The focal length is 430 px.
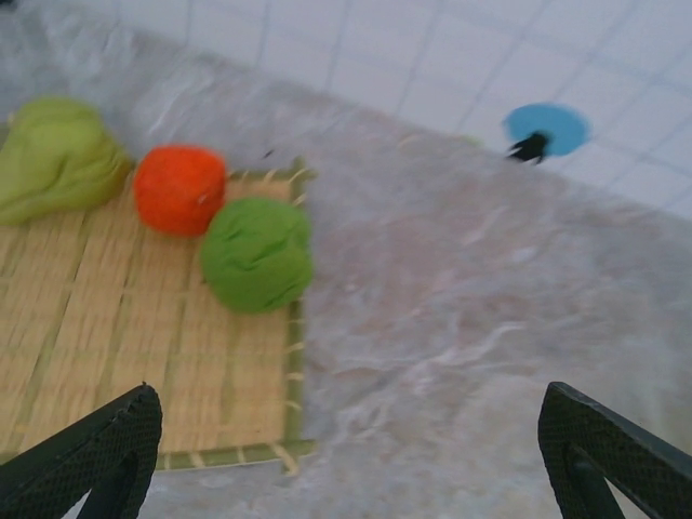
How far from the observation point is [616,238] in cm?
42.8

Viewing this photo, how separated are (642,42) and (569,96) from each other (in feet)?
0.221

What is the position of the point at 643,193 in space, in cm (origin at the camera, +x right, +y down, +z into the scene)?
(34.6, -7.9, 48.5)

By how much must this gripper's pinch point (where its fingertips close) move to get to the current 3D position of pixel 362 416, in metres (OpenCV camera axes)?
(0.010, 0.068, 0.178)

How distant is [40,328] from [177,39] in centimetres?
30.6

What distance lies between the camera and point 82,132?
245mm

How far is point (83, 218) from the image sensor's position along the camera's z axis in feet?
0.937

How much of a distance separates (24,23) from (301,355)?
1.265ft

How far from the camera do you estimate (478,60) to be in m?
0.395

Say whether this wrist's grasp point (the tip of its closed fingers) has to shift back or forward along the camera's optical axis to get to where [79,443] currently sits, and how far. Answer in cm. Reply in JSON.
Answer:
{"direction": "back", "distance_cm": 2.7}

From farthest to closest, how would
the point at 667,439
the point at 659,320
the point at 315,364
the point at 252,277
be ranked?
the point at 659,320
the point at 667,439
the point at 315,364
the point at 252,277

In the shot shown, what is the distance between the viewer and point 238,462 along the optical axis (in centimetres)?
22.3

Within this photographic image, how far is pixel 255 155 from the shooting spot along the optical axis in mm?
362

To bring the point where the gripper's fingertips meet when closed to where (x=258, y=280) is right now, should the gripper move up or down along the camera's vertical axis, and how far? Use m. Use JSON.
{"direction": "up", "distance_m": 0.022}

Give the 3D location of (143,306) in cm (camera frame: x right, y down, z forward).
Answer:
(-12.8, 2.9, 26.8)

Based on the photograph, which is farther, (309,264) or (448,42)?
(448,42)

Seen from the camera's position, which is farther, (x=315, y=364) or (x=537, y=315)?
(x=537, y=315)

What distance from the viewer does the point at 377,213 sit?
36.4cm

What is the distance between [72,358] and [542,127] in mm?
459

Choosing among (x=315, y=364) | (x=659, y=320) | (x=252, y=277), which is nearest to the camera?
(x=252, y=277)

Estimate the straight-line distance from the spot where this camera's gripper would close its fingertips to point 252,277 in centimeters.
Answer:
14.9

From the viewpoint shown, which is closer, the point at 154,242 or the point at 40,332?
the point at 40,332

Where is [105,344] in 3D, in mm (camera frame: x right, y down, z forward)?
(-143, 49, 251)

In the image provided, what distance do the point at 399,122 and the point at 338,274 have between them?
0.196 m

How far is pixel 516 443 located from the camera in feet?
0.955

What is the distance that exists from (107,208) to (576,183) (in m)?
0.451

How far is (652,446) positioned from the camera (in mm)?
65
